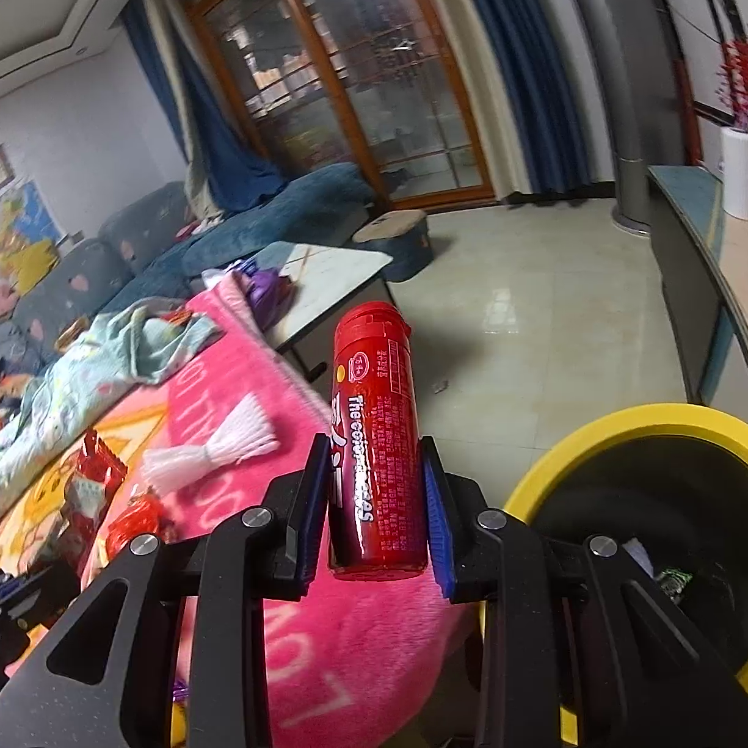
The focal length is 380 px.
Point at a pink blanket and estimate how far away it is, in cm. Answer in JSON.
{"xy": [354, 655], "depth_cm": 16.4}
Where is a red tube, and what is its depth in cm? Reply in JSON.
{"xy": [378, 529], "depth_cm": 9.0}
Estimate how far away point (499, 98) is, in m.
1.418
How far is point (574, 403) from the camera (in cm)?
86.5
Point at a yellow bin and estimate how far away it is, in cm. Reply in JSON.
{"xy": [683, 479], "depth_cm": 24.0}
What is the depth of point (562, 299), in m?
1.181
